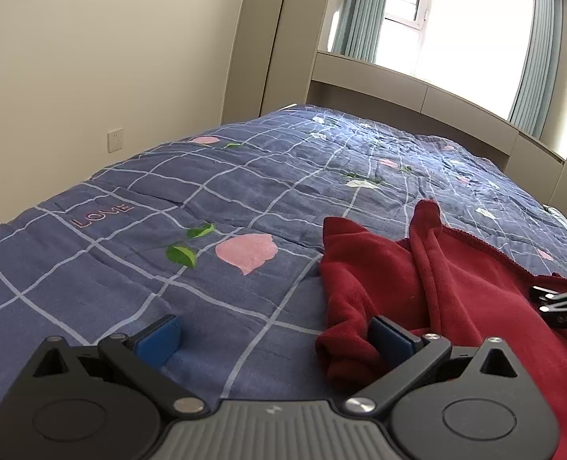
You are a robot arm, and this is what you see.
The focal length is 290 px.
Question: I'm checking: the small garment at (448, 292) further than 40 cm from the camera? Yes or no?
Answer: no

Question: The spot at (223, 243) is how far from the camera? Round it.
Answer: 21 cm

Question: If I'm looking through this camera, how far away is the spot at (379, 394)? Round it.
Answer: 6 cm

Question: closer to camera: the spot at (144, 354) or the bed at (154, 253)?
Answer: the spot at (144, 354)

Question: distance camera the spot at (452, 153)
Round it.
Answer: 98 cm

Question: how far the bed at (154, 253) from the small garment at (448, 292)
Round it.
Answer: 19 cm

